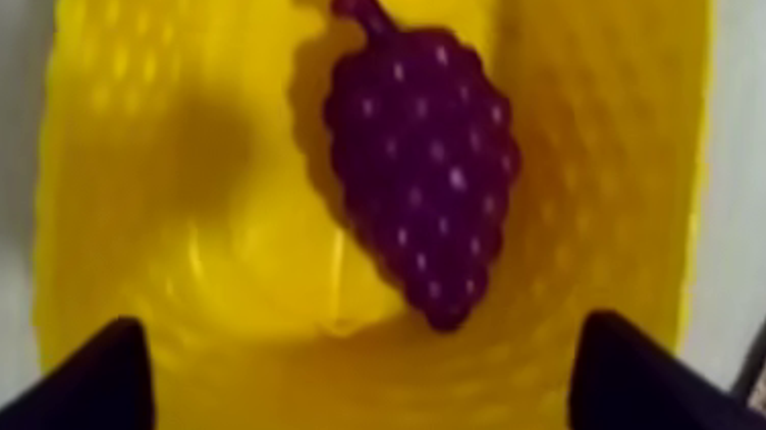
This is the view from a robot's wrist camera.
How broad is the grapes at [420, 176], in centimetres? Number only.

6.5

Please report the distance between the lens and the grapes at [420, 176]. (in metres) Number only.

0.266

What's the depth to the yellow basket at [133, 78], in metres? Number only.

0.266

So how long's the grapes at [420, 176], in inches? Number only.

4.3

